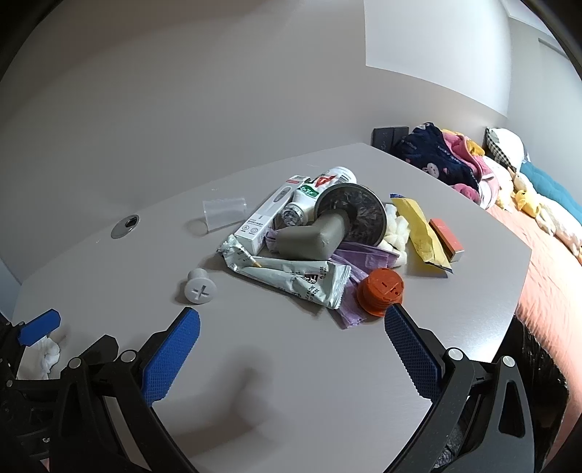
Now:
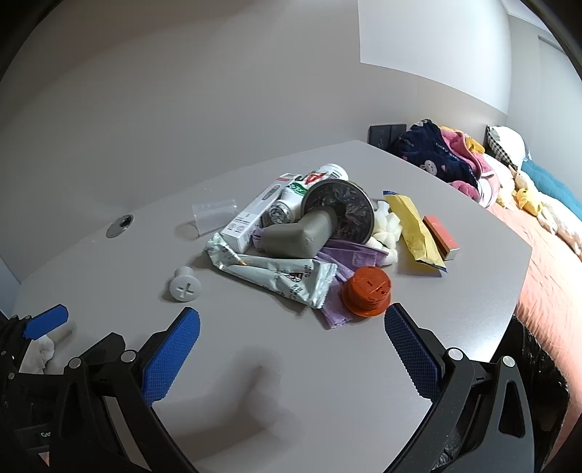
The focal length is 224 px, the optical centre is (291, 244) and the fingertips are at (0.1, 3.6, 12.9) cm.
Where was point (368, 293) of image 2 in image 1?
[383, 293]
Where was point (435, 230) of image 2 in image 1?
[441, 233]
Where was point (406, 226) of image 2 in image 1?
[413, 229]
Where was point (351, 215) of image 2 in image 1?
[362, 218]
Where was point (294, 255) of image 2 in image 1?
[308, 257]
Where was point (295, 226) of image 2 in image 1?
[310, 229]
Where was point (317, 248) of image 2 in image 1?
[332, 250]
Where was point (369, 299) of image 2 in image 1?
[384, 300]
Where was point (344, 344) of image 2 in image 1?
[356, 344]
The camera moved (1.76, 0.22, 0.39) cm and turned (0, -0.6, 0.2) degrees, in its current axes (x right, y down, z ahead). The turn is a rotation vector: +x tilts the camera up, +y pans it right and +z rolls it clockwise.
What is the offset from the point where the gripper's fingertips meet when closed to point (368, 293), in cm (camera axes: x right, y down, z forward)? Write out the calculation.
Same point in image 1: (383, 293)
Lens distortion: too large to triangulate
Depth ≈ 17.0 cm
Right of the camera ≈ 6.2 cm
Down from the camera ≈ 3.9 cm
From the fingertips = (right, down, depth) - fingertips = (6.2, 3.9, 17.0) - (0.1, 3.6, 12.9) = (6.1, 0.3, 4.1) cm
Is that point where the fingertips would close? no
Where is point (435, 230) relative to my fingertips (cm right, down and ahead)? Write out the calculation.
Same point in image 1: (441, 233)
Lens distortion: too large to triangulate
Depth ≈ 23.8 cm
Right of the camera ≈ 18.0 cm
Down from the camera ≈ -1.8 cm
From the fingertips = (right, down, depth) - fingertips = (18.0, -1.8, 23.8) - (0.1, 3.6, 12.9) = (17.9, -5.4, 10.9) cm
Is that point where the fingertips would close? no
